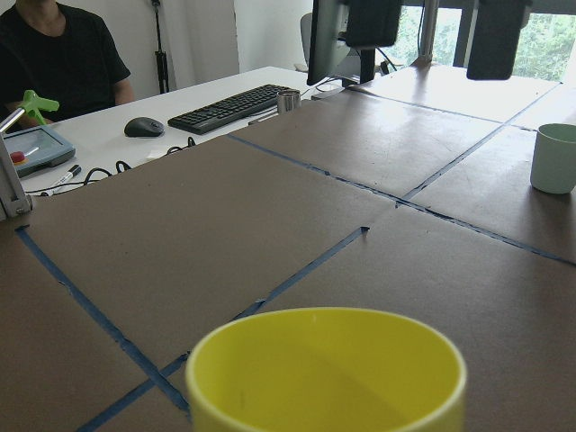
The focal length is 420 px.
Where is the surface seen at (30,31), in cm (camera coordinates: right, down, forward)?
(-85.7, -62.0, 138.1)

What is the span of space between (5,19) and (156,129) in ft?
2.44

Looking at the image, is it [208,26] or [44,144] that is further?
[208,26]

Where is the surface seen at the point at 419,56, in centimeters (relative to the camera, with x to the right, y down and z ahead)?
(39.5, -48.7, 125.7)

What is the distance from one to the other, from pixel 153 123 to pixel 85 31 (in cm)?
66.6

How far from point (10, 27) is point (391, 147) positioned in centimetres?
133.8

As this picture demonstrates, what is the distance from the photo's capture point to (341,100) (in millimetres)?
1010

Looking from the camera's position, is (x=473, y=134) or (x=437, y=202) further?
(x=473, y=134)

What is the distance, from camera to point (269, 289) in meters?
0.45

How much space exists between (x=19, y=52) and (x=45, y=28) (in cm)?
12.3

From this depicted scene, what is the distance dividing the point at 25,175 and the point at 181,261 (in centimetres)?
63.1

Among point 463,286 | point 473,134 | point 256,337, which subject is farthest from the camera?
point 473,134

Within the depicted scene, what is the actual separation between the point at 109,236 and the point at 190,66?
2.21m

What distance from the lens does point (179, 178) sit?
0.68 m

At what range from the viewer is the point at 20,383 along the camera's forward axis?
35.9 cm

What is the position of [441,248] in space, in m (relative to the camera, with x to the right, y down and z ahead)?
(0.182, 0.036, 0.499)

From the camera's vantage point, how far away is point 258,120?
3.804 feet

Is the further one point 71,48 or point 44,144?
point 71,48

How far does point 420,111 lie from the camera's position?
919 millimetres

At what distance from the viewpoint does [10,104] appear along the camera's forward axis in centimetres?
140.6

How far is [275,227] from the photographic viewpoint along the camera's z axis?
55.2 cm

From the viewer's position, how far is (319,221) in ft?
1.83

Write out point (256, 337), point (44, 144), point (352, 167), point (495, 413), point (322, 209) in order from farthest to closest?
point (44, 144), point (352, 167), point (322, 209), point (495, 413), point (256, 337)
